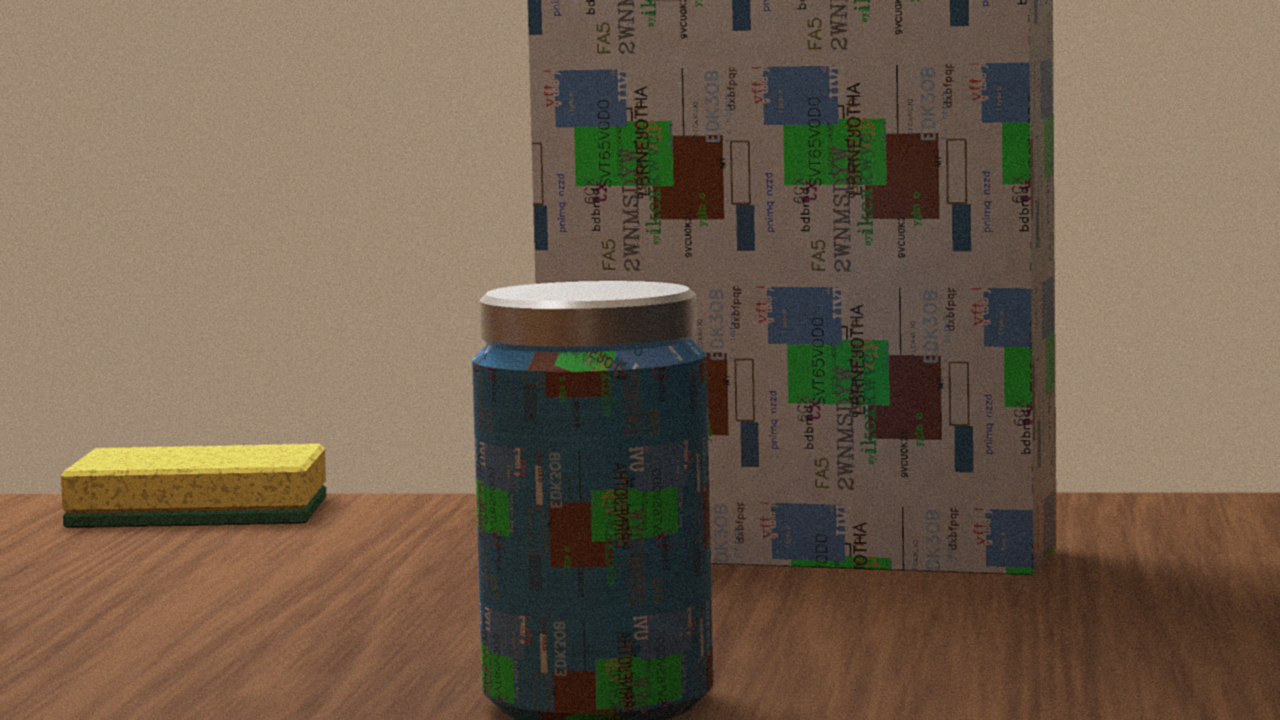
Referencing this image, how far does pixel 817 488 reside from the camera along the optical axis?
1.11 m

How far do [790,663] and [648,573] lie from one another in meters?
0.10

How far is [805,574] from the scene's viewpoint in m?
1.10

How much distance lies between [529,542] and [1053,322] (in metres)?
0.33

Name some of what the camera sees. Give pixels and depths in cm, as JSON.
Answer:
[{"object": "sponge", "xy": [194, 486], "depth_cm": 123.7}]

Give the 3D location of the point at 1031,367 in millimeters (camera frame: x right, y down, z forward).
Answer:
(143, 3, 1082)

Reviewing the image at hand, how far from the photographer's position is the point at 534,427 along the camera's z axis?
0.86 meters

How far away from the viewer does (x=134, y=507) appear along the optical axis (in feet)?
4.07

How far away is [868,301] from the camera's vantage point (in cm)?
109.7

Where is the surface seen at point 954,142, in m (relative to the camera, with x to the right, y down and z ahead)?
(0.115, -0.079, 1.080)

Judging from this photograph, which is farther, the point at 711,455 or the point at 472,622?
the point at 711,455

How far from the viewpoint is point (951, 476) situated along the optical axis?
1.09 meters

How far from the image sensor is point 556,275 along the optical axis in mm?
1132

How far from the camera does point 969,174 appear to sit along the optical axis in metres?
1.08

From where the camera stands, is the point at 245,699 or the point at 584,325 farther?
the point at 245,699

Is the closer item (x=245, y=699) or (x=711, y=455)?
(x=245, y=699)

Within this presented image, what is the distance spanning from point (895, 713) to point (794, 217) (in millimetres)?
268

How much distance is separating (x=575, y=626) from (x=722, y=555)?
26.4cm
